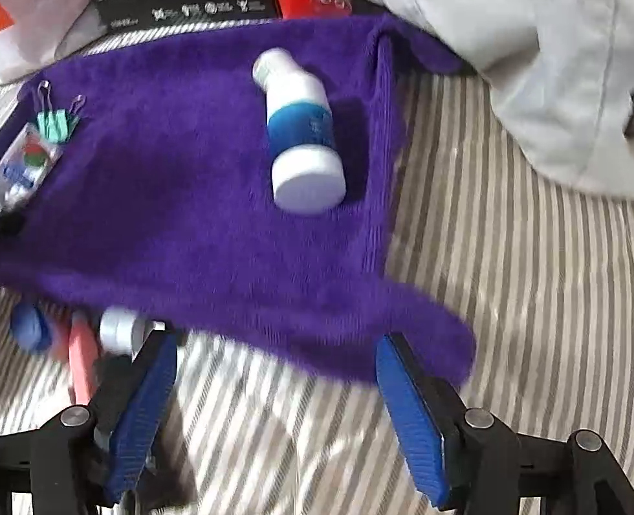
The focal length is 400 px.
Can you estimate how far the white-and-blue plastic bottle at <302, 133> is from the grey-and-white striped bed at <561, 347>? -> About 164 mm, straight-line.
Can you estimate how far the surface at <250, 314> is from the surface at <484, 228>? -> About 126 mm, straight-line.
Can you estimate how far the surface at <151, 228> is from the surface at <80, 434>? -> About 172 mm, straight-line.
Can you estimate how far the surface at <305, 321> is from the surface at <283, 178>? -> About 71 mm, straight-line.
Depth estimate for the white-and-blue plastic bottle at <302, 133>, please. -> It's about 189 mm away.
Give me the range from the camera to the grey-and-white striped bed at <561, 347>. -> 161 mm or so.
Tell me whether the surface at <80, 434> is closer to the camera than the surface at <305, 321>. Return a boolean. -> True
